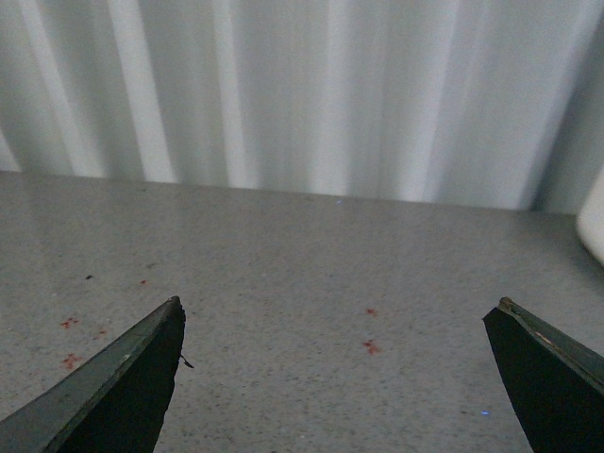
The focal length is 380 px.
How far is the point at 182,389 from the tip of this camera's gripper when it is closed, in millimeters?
242

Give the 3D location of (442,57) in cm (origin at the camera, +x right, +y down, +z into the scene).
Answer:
(19.8, -24.7, 52.7)

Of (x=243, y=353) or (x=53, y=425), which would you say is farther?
(x=243, y=353)

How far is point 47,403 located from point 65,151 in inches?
29.78

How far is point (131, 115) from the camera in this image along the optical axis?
2.073ft

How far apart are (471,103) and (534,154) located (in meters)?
0.128

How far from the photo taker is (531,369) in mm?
82

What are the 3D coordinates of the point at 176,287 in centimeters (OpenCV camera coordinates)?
(-14.0, 6.1, 41.9)

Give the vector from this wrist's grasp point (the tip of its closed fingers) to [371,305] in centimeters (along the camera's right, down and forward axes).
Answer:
(6.3, 5.4, 28.7)

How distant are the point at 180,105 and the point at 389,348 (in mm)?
498

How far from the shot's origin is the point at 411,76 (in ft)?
1.791

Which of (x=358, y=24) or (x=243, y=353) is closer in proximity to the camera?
(x=243, y=353)

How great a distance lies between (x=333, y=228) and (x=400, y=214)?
0.122 m

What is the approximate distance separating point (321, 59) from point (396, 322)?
39.3 centimetres

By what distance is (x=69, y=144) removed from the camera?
0.678m

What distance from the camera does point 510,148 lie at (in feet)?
1.877

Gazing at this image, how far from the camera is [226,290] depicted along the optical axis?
413mm

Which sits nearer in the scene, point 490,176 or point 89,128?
point 490,176

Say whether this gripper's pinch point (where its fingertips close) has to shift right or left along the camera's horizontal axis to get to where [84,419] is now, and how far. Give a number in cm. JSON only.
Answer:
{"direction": "left", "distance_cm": 4.4}

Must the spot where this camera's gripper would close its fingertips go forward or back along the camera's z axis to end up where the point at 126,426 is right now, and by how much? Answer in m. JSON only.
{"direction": "back", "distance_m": 0.029}

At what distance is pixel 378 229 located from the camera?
0.548m

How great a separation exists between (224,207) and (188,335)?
301 millimetres

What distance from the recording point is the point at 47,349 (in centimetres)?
33.3

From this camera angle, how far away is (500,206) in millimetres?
616

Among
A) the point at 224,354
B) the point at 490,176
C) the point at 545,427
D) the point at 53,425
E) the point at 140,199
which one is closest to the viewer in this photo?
the point at 53,425

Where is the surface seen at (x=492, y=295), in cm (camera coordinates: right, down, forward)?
(20.6, 6.9, 40.4)

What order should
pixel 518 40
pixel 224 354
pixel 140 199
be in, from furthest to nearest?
pixel 140 199 → pixel 518 40 → pixel 224 354
